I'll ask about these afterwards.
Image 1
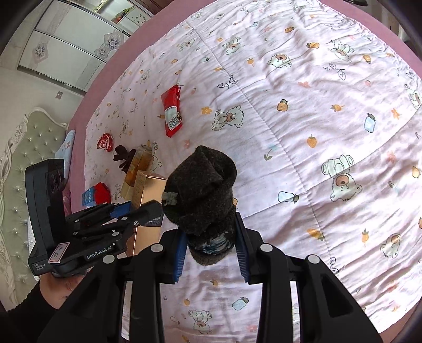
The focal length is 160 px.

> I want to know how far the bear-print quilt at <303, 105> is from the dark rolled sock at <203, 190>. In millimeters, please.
181 millimetres
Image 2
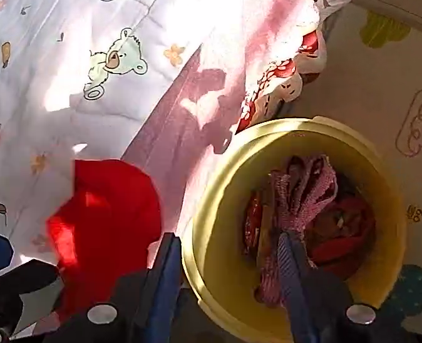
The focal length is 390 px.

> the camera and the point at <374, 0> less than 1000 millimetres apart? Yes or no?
Yes
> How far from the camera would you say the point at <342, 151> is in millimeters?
512 millimetres
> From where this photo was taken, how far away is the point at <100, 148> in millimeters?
272 millimetres
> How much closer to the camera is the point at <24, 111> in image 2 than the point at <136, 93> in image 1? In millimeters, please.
140 millimetres
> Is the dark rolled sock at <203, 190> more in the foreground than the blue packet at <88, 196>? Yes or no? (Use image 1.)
Yes
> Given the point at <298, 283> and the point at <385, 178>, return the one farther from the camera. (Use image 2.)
The point at <385, 178>
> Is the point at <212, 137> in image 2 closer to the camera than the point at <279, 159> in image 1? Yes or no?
No
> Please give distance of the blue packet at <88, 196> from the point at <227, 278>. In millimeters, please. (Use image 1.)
472 millimetres
